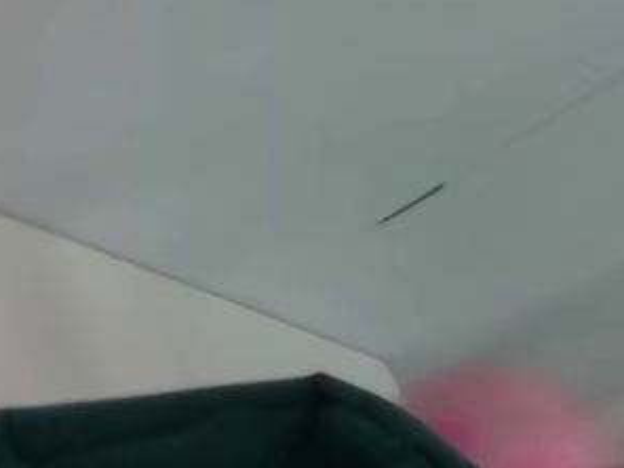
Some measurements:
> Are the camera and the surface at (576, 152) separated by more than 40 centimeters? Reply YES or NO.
YES.
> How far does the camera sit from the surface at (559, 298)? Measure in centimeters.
Roughly 97.0 centimeters from the viewpoint.
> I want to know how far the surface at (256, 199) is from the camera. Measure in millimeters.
Depth: 665 millimeters.
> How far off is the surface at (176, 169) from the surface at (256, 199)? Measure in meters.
It's about 0.065 meters.
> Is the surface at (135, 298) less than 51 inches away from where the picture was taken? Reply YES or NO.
YES.
